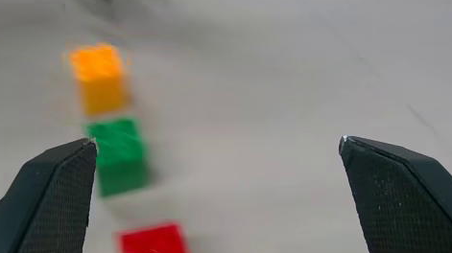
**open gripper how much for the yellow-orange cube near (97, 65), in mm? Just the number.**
31

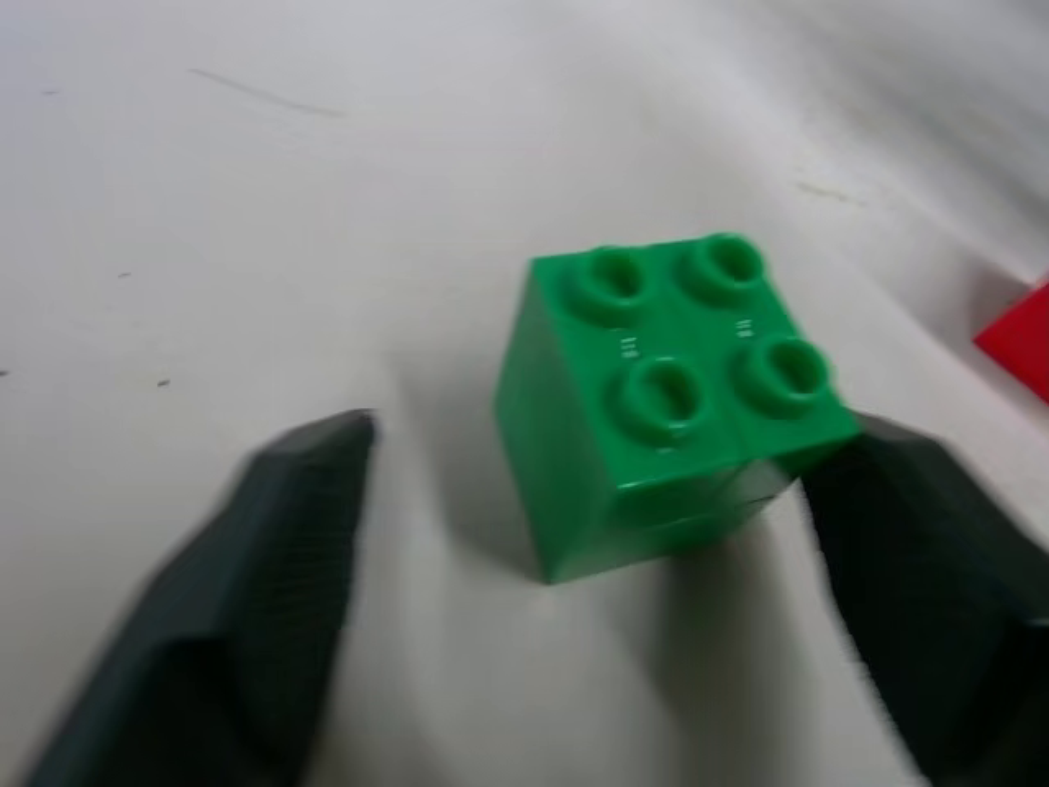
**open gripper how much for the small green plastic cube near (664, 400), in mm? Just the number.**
46

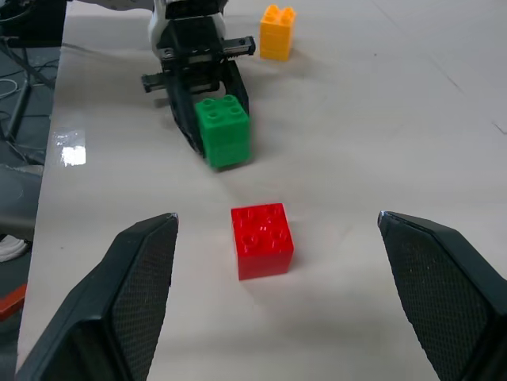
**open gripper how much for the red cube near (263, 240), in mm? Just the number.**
26

